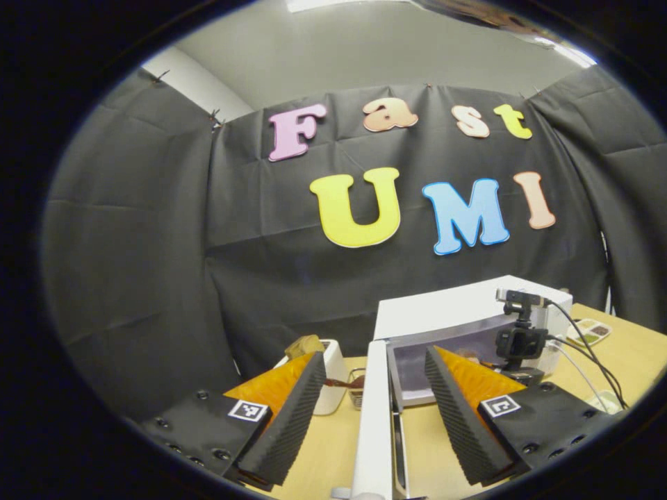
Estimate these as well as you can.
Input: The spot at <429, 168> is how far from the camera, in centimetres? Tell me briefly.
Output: The spot at <429, 168> lies at roughly 80.4 centimetres from the camera.
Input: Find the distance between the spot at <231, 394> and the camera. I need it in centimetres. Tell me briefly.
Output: Seen from the camera, the spot at <231, 394> lies at a depth of 8.0 centimetres.
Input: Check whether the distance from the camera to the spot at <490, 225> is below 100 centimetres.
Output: Yes.
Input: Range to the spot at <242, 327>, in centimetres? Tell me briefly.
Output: In camera coordinates, the spot at <242, 327> has a depth of 81.2 centimetres.
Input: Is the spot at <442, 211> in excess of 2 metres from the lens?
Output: No.
